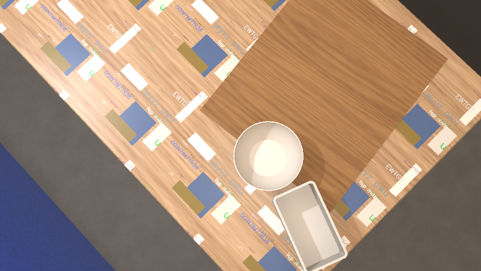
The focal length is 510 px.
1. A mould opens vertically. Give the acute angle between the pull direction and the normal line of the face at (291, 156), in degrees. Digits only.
45
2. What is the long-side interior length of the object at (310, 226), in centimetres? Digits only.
12.0
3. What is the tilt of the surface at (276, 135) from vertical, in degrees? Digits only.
44
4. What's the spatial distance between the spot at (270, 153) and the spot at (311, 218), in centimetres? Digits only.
12.5
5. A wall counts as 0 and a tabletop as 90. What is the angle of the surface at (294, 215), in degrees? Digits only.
90
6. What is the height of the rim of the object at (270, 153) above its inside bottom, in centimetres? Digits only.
4.0
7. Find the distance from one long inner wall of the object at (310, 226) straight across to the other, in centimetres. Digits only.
6.4
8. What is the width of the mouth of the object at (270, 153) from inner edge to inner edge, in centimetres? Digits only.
10.8
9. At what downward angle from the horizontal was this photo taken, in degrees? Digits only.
82
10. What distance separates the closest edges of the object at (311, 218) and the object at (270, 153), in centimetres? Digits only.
0.8
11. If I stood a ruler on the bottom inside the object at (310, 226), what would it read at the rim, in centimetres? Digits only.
5.2
